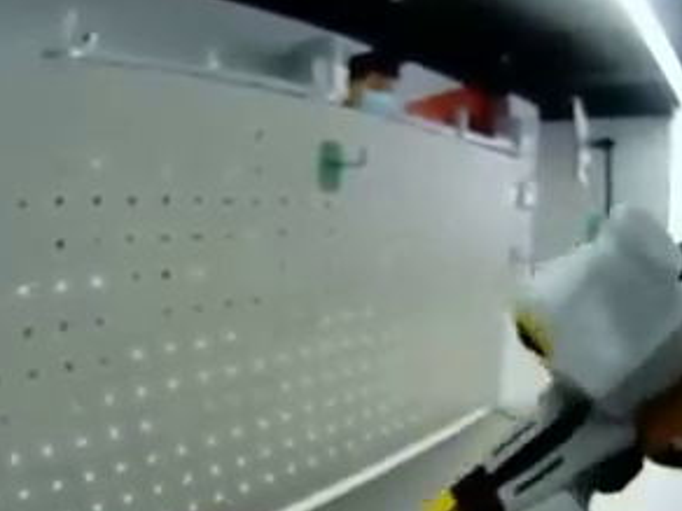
Is the pegboard at pixel [164, 318] set back farther from the camera than pixel [529, 129]? Reply YES or NO.
NO
In this image, which is closer: pixel [178, 309] or pixel [442, 66]? Answer in a sentence.
It's pixel [178, 309].
For this image, is pixel [209, 82] less than 800 mm away from the camera? Reply YES or NO.
YES
What's nearer the camera in this picture, pixel [540, 451] or pixel [106, 306]? Answer in a sentence.
That would be pixel [540, 451].
How far apart are the pegboard at pixel [164, 318] and pixel [178, 309] in real space, point to point? Tell me briefly.
13 mm or so.
I want to know how far pixel [503, 194] is from the camera. Tell me briefly.
Approximately 659 mm.
